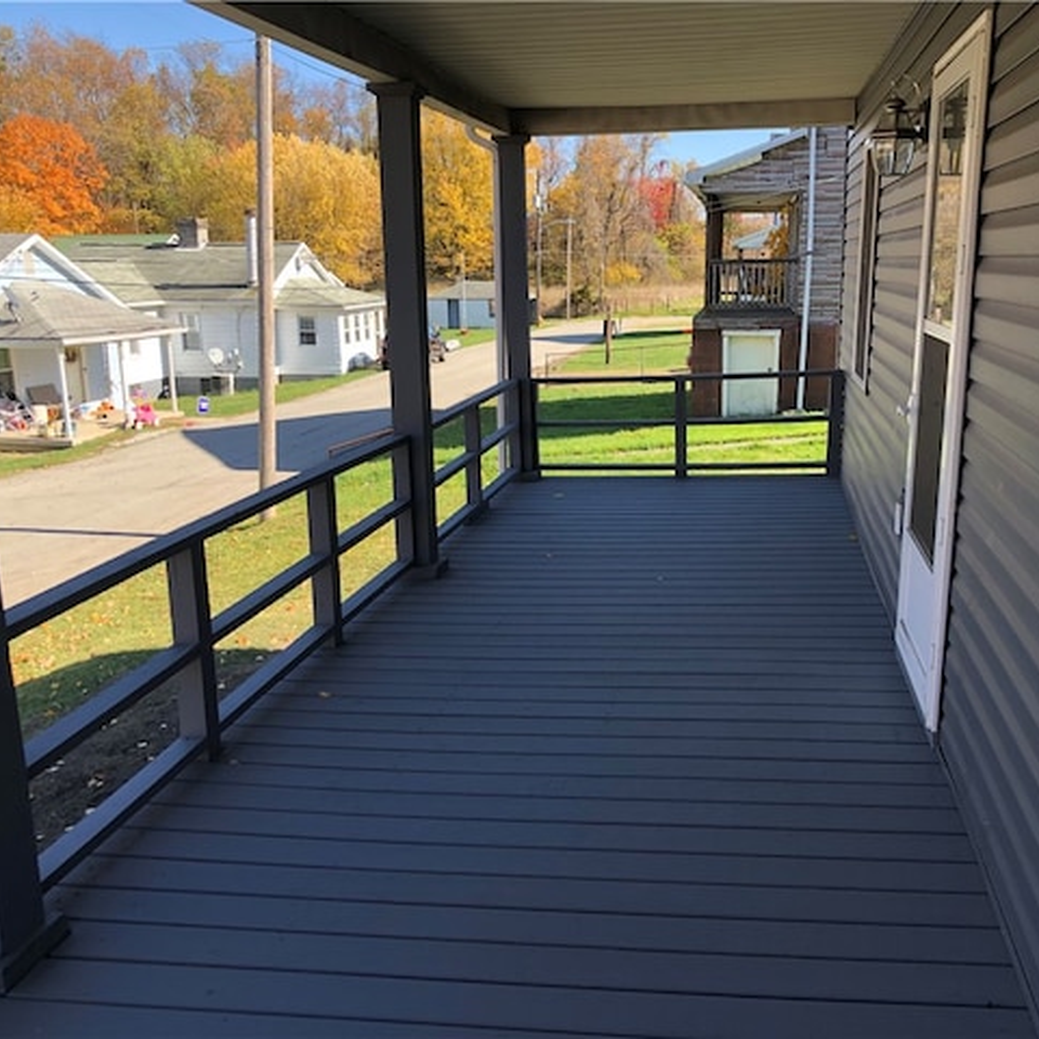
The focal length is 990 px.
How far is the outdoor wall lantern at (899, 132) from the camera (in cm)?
389.8
